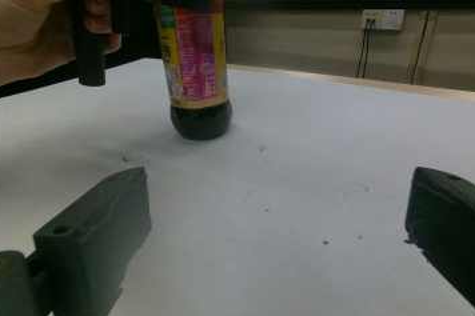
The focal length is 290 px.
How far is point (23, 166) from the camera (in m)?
0.277
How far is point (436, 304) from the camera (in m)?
0.140
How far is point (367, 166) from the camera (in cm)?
24.5
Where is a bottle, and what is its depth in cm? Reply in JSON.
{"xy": [190, 30], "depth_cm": 24.7}
